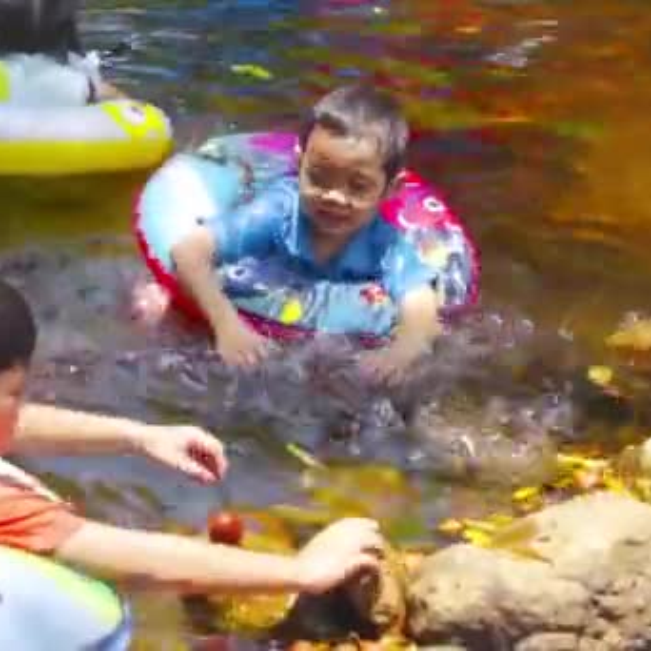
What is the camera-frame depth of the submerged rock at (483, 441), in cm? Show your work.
Edge pixels: (414, 438), (555, 439)
Physical size across the view ≈ 34.8 cm
Apparent size = √((555 − 414)² + (439 − 438)²) = 141 px
Focal length ≈ 1720 px
Distance from the camera = focal length × physical size / apparent size = 1720 × 34.8 / 141 = 424.5 cm
